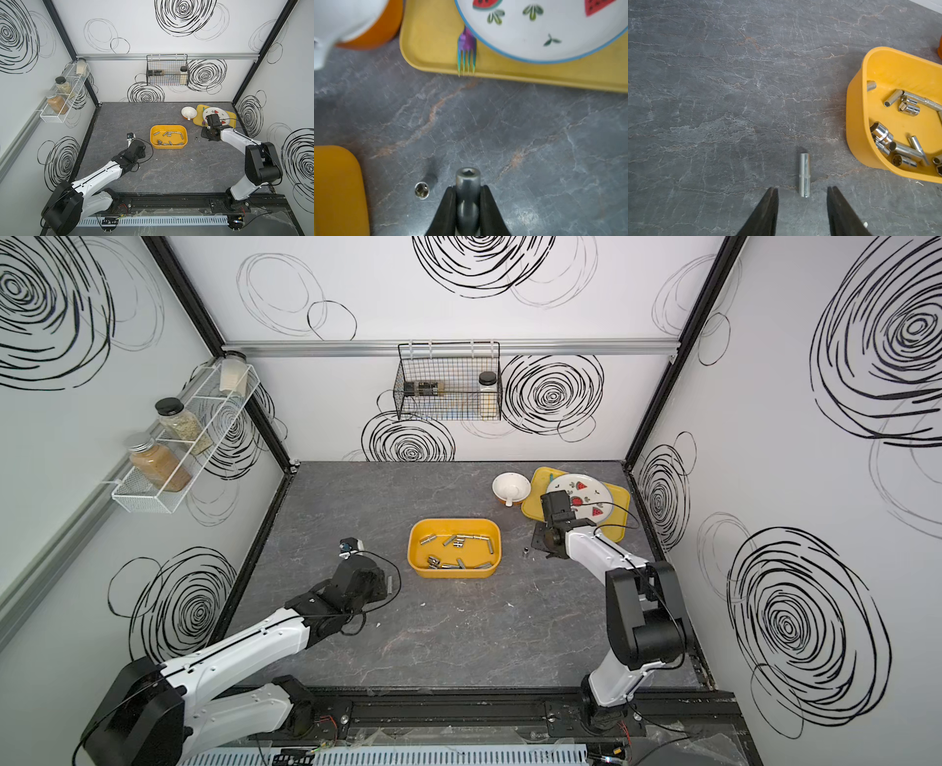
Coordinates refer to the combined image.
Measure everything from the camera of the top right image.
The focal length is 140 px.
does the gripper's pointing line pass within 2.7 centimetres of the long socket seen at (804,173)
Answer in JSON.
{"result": false}

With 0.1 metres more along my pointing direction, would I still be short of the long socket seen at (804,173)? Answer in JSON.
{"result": false}

